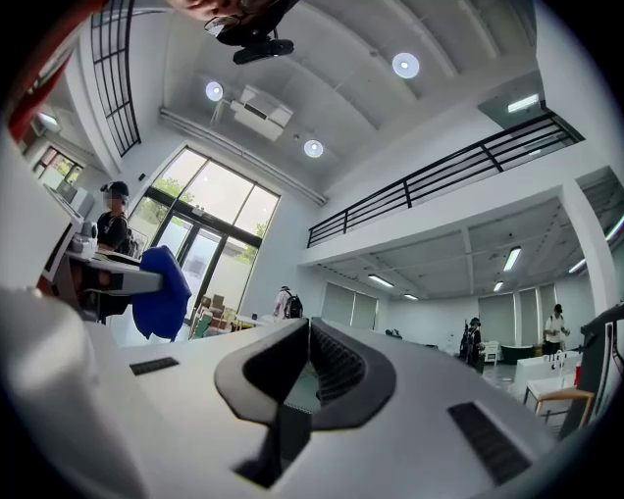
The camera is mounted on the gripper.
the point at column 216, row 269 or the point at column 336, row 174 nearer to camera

the point at column 216, row 269

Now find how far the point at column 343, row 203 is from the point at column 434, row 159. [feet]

8.3 feet

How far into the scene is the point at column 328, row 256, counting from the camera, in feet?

11.2 feet

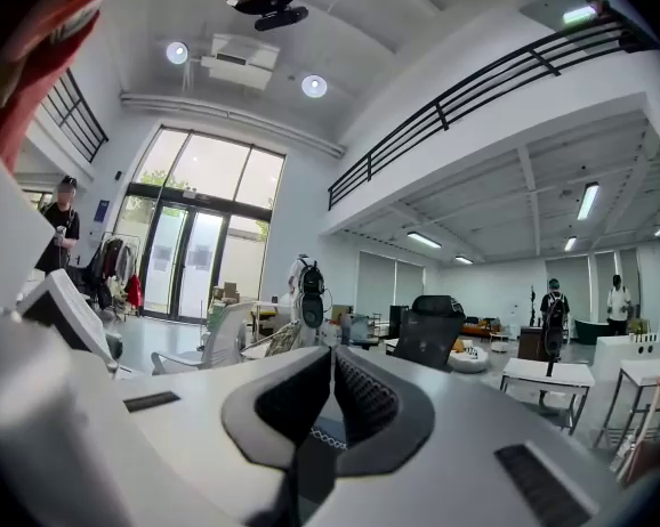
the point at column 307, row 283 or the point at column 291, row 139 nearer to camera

the point at column 307, row 283

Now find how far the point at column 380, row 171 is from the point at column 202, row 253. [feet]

13.0 feet

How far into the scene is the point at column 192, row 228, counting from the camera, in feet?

10.7 feet

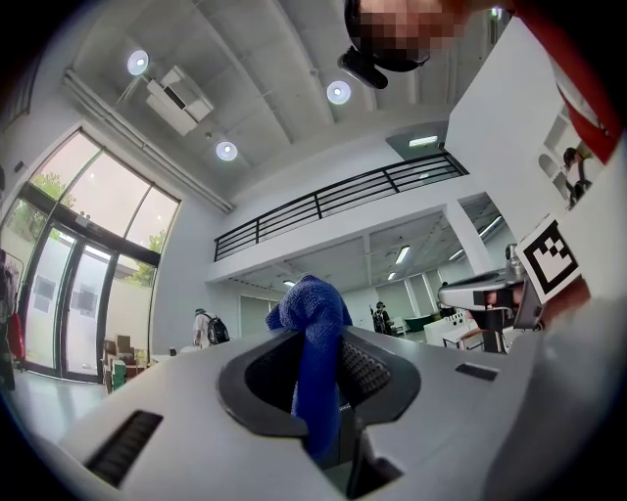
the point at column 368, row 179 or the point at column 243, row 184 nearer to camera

the point at column 368, row 179

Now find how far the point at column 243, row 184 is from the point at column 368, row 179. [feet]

12.7 feet

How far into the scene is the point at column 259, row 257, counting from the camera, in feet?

9.6 feet

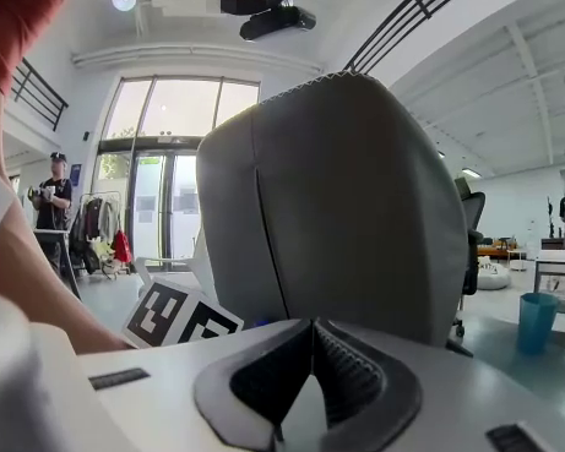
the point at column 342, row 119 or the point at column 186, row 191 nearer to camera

the point at column 342, row 119

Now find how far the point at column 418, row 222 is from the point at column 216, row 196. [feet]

0.8 feet

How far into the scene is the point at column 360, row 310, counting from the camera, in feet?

0.6 feet

